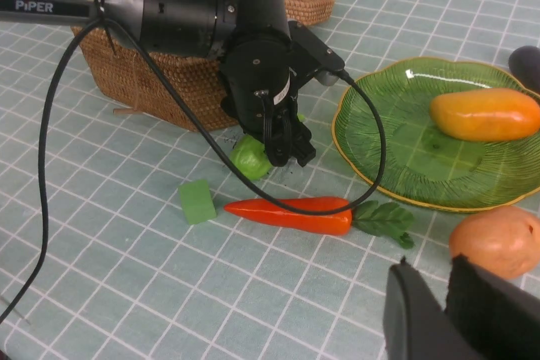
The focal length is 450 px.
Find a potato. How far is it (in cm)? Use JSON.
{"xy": [499, 236], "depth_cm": 40.5}
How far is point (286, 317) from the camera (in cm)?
44.6
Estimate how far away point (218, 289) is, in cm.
47.3
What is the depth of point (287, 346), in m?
0.429
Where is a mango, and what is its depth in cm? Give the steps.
Pixel: (490, 115)
Edge pixels: (487, 88), (487, 141)
Size in pixels = 141 − 88 = 53 px
Physical size ≈ 6.0 cm
Depth = focal length × physical size / size in pixels = 450 × 6.0 / 53 = 50.9 cm
